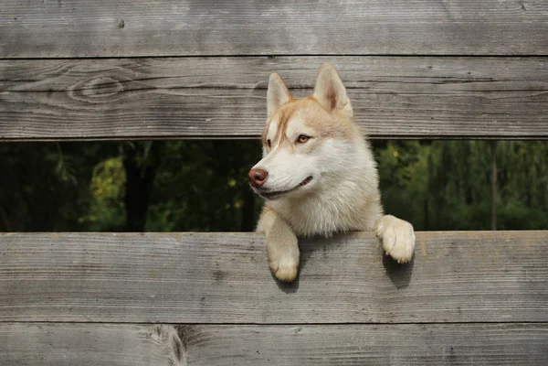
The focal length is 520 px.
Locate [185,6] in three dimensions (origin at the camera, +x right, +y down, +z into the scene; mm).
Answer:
(-394, -785, 2340)

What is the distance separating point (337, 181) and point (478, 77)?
77 cm

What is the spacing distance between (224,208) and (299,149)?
3.29 metres

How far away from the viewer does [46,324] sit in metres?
2.07

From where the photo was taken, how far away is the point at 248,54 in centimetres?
232

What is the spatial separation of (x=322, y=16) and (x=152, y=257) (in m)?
1.27

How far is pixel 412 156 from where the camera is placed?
700 cm

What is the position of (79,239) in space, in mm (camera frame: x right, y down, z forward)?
(-788, 227, 2117)

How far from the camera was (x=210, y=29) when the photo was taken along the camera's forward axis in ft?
7.65

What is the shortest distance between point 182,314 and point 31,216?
433cm

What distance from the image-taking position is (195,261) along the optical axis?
2.07 m

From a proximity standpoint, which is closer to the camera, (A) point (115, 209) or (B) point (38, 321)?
(B) point (38, 321)

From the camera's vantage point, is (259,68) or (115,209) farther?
(115,209)

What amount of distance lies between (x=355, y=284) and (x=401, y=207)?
4055 mm

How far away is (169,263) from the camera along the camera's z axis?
2.07 meters

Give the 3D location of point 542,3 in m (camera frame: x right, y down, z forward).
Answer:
(1.17, -0.79, 2.29)

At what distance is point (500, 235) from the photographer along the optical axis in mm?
2059

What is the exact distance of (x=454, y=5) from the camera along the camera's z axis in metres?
2.31

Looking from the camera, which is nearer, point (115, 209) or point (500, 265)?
point (500, 265)

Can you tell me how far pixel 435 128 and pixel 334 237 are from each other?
2.15 ft

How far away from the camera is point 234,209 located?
5734 millimetres
